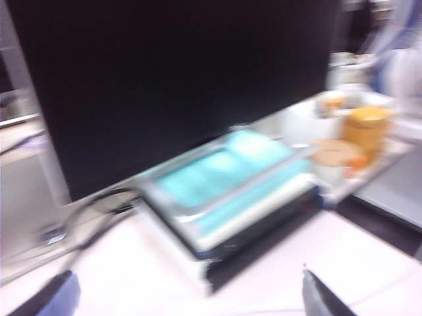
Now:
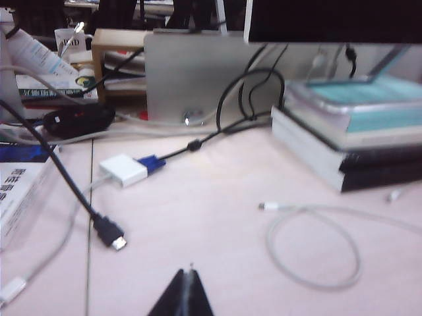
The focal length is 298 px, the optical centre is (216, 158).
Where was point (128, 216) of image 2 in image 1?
out of view
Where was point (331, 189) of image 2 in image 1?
[203, 293]
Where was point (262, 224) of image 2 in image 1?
out of view
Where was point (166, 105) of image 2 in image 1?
[11, 235]
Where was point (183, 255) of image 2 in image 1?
out of view
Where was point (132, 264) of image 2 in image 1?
out of view
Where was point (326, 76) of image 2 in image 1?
hidden
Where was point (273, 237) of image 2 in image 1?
out of view
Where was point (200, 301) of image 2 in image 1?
on the gripper
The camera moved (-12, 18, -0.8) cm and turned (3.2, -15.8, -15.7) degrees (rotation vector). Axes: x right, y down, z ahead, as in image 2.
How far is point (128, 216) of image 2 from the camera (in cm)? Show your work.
Match in image 1: out of view, so can't triangulate
Estimated depth ≈ 34.8 cm
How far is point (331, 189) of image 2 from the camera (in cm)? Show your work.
Match in image 1: (203, 293)
Lens distortion: small
With the camera's turn undone = (203, 293) rotated by (-3.2, 15.8, 15.7) degrees = (246, 317)
Disparity in y = 317 - 189 = 128 px
Pixels from centre = 317 - 158 = 159 px
Depth = (focal length · move down - pixels from centre · move ahead) / disparity = (298 · 18 - 159 · (-0.8)) / 128 = (5364 - (-127.2)) / 128 = 5491.2 / 128 = 42.9 cm
